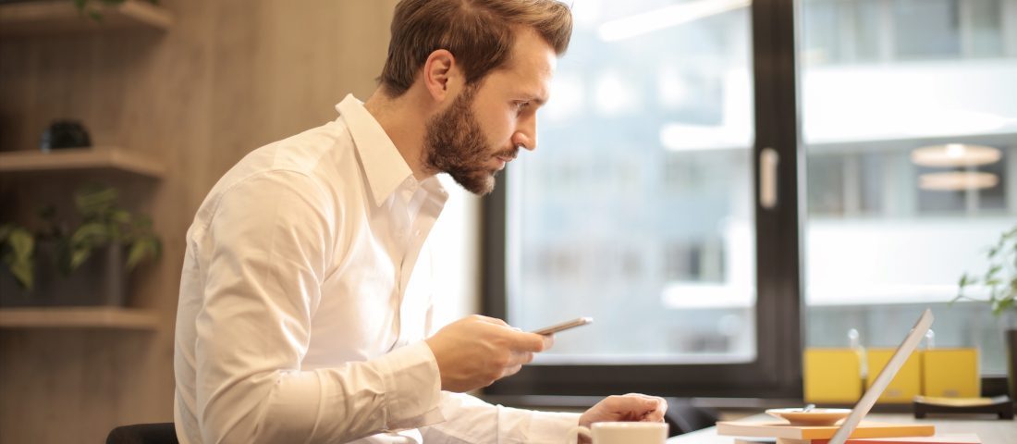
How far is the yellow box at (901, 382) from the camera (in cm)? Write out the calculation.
Opposite edges: (895, 347), (895, 404)
Real span: about 13.7 cm
Apparent span = 404 - 347 = 57 px
Focal length: about 1030 px
Distance from the camera = focal length * real span / apparent span = 1030 * 13.7 / 57 = 247.6 cm
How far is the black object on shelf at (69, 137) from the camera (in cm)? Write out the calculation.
Opposite edges: (40, 140), (91, 137)
Real span: about 15.3 cm
Apparent span = sqrt((91 - 40)^2 + (140 - 137)^2) = 51 px
Distance from the camera = focal length * real span / apparent span = 1030 * 15.3 / 51 = 309.0 cm
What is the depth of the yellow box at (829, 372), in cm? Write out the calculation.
Opposite edges: (803, 376), (862, 376)
Real span: about 14.9 cm
Apparent span = 862 - 803 = 59 px
Distance from the camera = focal length * real span / apparent span = 1030 * 14.9 / 59 = 260.1 cm
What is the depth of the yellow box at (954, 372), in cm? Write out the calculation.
Opposite edges: (921, 373), (980, 373)
Real span: about 14.1 cm
Apparent span = 980 - 921 = 59 px
Distance from the camera = focal length * real span / apparent span = 1030 * 14.1 / 59 = 246.2 cm
